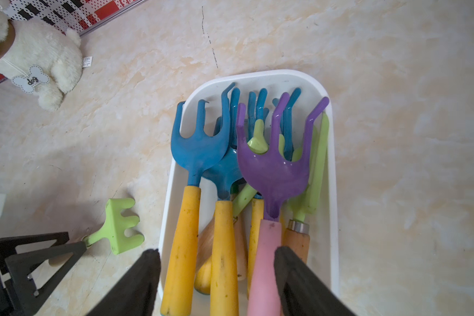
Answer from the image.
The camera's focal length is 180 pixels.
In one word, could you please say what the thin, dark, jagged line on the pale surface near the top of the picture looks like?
Crack
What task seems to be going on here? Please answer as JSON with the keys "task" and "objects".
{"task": "handling small hand tools in or around a container", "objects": ["fork-like hand tools", "white container"]}
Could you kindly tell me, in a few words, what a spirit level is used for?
Checking whether surfaces are level
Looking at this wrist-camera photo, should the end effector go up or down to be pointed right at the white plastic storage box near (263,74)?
up
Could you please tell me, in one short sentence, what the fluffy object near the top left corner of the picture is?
It is a white plush toy.
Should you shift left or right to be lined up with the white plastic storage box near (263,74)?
right
